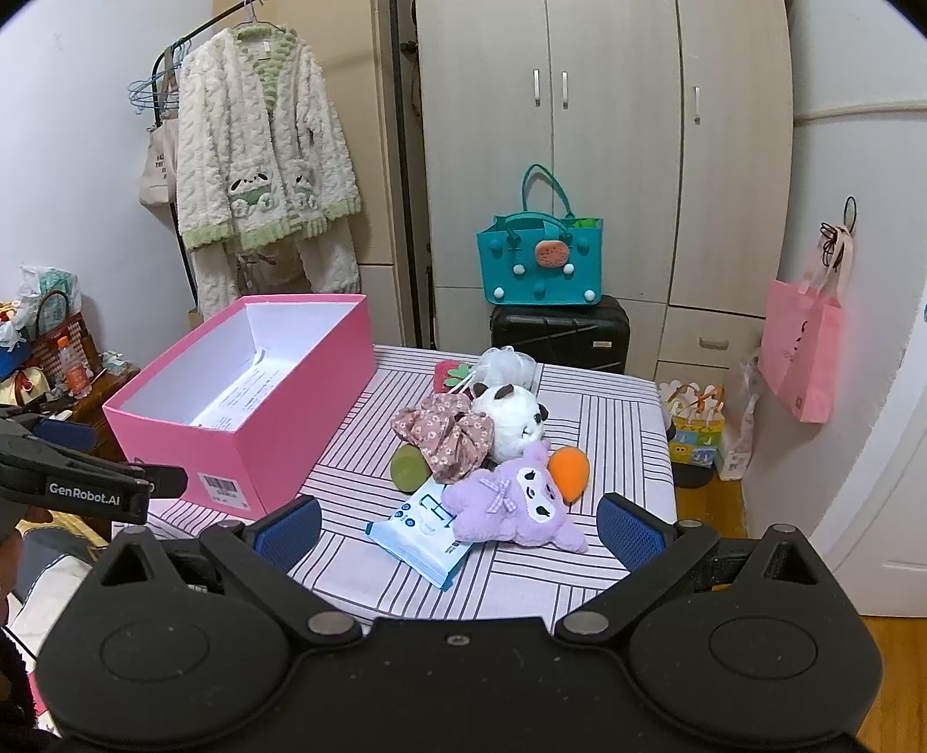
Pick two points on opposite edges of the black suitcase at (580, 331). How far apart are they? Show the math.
Actual size: about 35.6 cm
Edge pixels: (489, 322), (630, 337)
Apparent size = sqrt((630 - 489)^2 + (337 - 322)^2) = 142 px
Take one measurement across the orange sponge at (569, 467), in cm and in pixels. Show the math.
Actual size: about 4.6 cm
Edge pixels: (559, 447), (583, 493)
Apparent size = sqrt((583 - 559)^2 + (493 - 447)^2) = 52 px
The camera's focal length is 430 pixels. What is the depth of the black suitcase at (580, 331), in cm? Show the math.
Depth = focal length * actual size / apparent size = 430 * 35.6 / 142 = 107.8 cm
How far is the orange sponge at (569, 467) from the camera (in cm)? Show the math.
Depth = focal length * actual size / apparent size = 430 * 4.6 / 52 = 38.0 cm
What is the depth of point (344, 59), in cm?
99.6
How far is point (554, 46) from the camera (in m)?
0.807
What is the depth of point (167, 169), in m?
1.002
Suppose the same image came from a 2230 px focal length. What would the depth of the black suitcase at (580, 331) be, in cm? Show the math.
Depth = focal length * actual size / apparent size = 2230 * 35.6 / 142 = 559.1 cm
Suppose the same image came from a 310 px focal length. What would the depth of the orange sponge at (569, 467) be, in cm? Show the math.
Depth = focal length * actual size / apparent size = 310 * 4.6 / 52 = 27.4 cm
